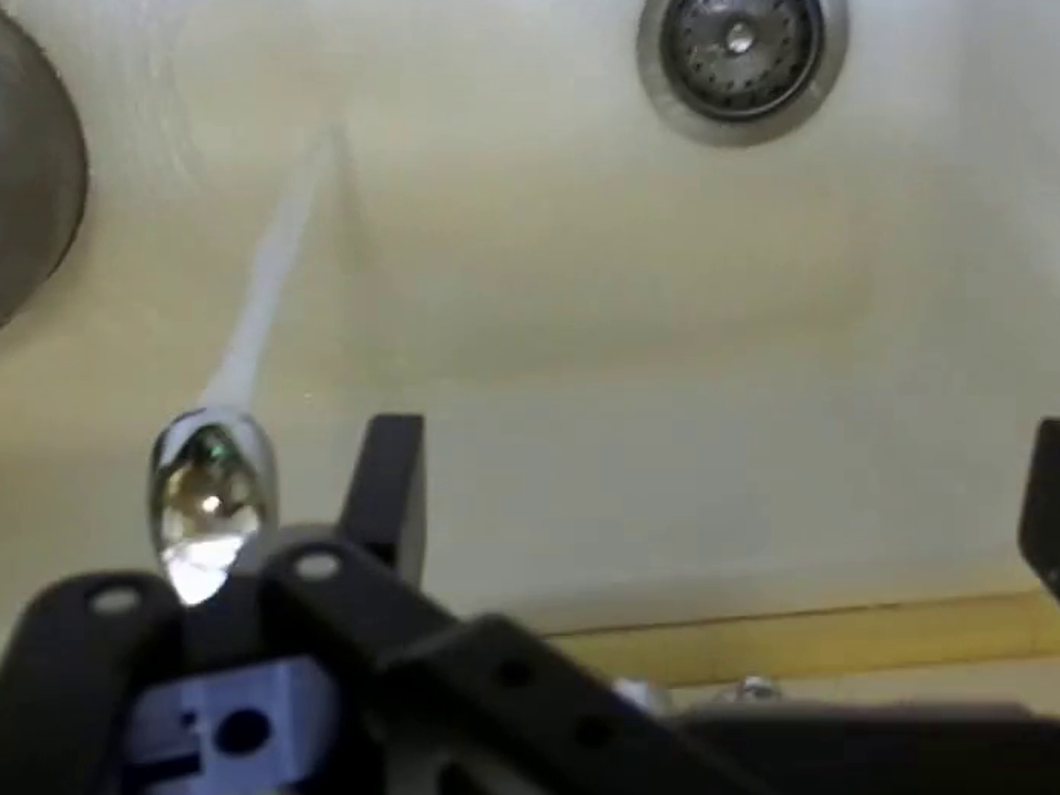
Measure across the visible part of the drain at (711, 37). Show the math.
Physical size ≈ 10.9 cm
Edges: (639, 37), (846, 37)
Apparent size = 846 - 639 = 207 px
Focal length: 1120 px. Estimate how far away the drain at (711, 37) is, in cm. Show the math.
Depth = focal length * physical size / apparent size = 1120 * 10.9 / 207 = 59.0 cm
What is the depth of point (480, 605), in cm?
52.8
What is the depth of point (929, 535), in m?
0.551
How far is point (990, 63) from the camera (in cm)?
56.0
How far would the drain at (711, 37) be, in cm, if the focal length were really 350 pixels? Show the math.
Depth = focal length * physical size / apparent size = 350 * 10.9 / 207 = 18.4 cm
